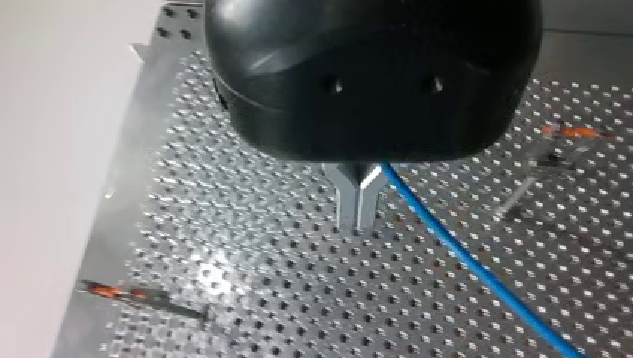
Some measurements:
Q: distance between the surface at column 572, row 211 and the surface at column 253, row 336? Looks like 32.4 centimeters.
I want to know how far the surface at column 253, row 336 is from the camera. I'd say 41.9 centimeters.
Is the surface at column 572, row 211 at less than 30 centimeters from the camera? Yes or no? No.
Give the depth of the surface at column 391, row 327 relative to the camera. It's 41.1 centimeters away.
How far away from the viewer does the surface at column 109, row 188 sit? Estimated at 48.6 centimeters.
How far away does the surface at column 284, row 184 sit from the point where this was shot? The depth is 47.2 centimeters.
